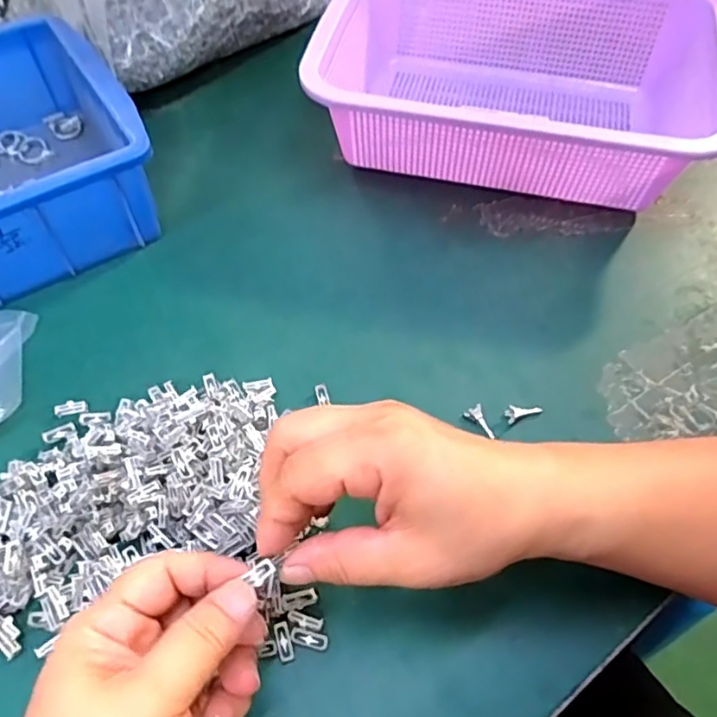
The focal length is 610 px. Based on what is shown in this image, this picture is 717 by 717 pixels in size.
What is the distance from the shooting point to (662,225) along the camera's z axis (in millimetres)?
419

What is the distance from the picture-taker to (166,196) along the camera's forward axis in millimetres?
432

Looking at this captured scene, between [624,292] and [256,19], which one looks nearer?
[624,292]

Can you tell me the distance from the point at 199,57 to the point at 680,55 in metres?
0.349

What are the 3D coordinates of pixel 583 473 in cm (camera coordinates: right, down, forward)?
(8.8, 4.5, 23.6)

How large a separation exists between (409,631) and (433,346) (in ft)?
0.529

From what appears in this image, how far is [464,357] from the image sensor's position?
35.9 cm

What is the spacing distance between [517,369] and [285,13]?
36.7 centimetres

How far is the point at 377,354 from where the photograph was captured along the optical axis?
35.3cm

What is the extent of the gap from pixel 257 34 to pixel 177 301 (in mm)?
263

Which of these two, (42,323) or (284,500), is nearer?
(284,500)

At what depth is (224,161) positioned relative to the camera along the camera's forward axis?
451 mm

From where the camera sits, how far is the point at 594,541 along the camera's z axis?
9.04 inches

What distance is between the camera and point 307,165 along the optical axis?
45.3 centimetres

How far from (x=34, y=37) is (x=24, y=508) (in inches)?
13.26

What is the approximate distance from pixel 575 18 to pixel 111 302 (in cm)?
39.6

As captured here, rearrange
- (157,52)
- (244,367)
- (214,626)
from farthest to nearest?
(157,52)
(244,367)
(214,626)

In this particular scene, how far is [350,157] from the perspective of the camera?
43.8cm

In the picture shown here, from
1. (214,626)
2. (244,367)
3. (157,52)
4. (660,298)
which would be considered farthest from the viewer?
(157,52)

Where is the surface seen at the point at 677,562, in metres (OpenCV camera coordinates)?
(0.127, 0.082, 0.239)

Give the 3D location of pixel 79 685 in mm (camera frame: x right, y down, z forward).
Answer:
(-91, 107, 190)

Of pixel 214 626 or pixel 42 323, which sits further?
pixel 42 323

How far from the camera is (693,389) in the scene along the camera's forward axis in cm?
34.6
